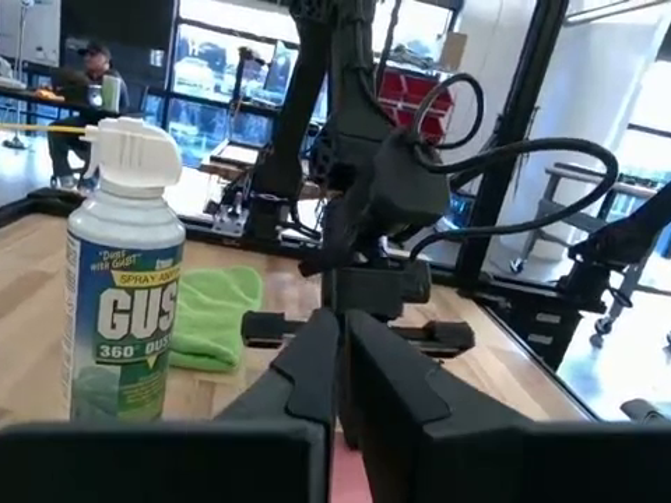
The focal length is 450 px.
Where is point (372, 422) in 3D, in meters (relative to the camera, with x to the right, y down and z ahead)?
(0.006, 0.029, 0.078)

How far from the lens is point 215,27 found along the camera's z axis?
333.8 centimetres

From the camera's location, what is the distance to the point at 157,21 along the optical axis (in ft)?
10.634

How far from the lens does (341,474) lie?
0.306 m

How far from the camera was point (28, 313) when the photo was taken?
393 millimetres

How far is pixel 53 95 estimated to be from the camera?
2897 mm

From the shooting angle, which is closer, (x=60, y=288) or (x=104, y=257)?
(x=104, y=257)

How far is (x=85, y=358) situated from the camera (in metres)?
0.213

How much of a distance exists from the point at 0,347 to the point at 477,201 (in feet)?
2.018

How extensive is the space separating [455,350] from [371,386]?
30.9cm

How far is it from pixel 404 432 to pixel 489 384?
442mm

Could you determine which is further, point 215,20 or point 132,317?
point 215,20

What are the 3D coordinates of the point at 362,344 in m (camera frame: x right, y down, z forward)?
(0.005, 0.017, 0.085)

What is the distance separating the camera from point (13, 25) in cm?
315.0

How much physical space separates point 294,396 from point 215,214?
728mm

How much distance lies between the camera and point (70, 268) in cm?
20.2

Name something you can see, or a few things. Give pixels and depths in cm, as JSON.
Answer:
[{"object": "upright spray can", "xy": [125, 292], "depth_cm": 20.5}]
